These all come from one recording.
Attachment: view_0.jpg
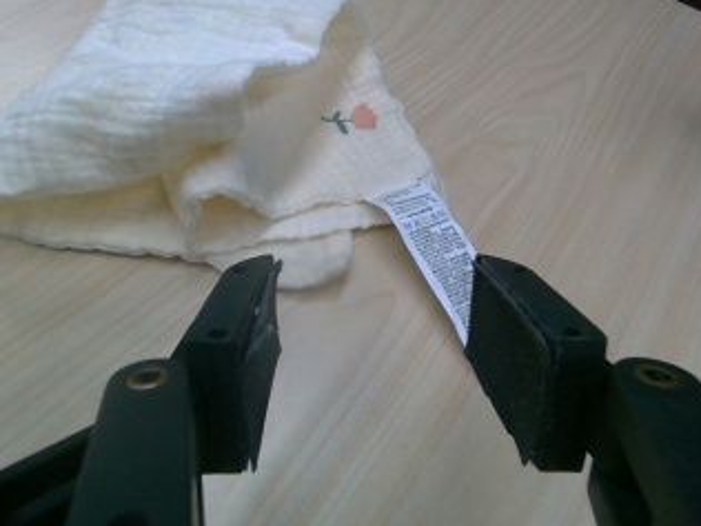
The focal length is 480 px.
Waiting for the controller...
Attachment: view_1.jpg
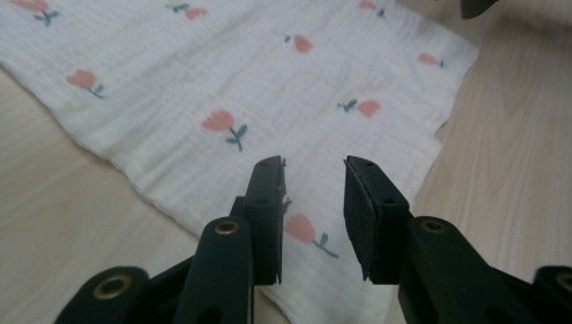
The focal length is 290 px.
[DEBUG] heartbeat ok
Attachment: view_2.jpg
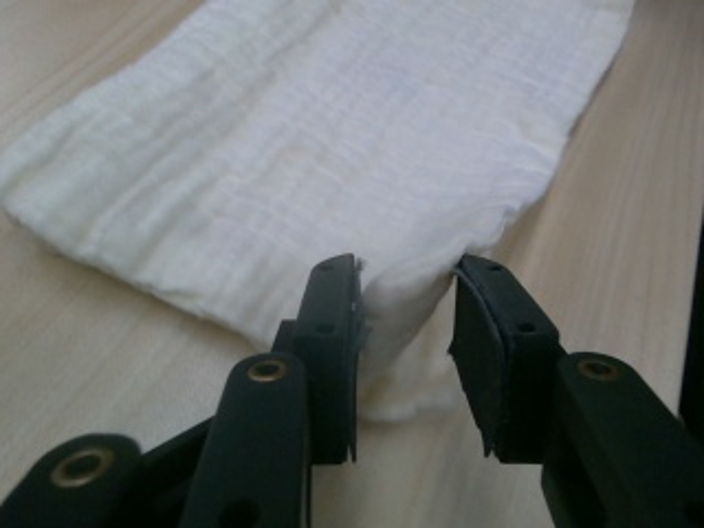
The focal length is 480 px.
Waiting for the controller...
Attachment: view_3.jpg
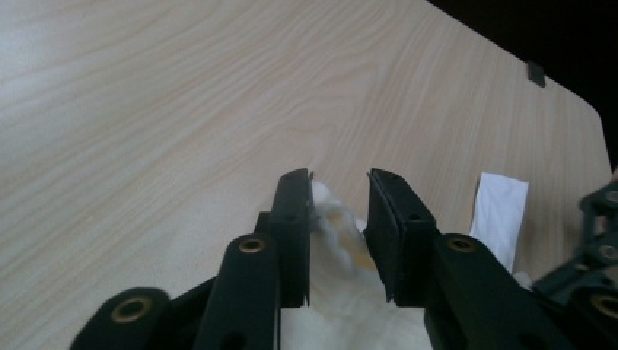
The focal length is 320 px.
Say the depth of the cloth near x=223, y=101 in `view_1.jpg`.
6.9 in

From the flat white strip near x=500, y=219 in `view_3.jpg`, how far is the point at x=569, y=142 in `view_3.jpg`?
6.7 in

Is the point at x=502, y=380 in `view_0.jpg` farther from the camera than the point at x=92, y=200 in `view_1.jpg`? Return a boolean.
false

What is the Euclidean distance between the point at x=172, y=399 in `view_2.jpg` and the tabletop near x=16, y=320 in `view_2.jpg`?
1.8 in

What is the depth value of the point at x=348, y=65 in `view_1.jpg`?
8.5 in

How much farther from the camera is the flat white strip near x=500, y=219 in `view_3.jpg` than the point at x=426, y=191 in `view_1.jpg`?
1.6 in

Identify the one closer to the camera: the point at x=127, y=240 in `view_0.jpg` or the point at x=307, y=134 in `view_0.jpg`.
the point at x=127, y=240 in `view_0.jpg`

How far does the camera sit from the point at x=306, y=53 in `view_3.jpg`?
9.6 in

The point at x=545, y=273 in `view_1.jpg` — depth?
2.3 in

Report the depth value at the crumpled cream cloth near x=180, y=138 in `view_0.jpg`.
6.4 in

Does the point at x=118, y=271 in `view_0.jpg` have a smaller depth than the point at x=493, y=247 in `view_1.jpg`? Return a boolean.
false

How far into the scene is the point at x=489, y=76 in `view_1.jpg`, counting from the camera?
9.7 in

